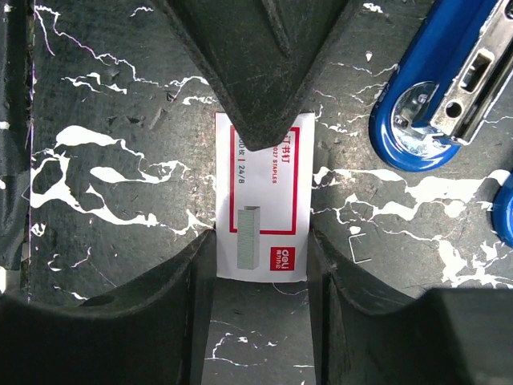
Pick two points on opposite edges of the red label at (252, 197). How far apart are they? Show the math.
Actual span ≈ 3.8 cm
Edge pixels: (216, 197), (310, 198)
Span in pixels = √((310 − 216)² + (198 − 197)²) = 94 px
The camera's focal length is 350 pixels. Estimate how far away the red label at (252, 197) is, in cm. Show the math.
Depth = focal length × actual span ÷ span in pixels = 350 × 3.8 ÷ 94 = 14.1 cm
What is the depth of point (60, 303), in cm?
16.2
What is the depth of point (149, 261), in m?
0.157
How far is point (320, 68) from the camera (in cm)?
9.5
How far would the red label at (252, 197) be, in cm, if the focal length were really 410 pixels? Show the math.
Depth = focal length × actual span ÷ span in pixels = 410 × 3.8 ÷ 94 = 16.6 cm
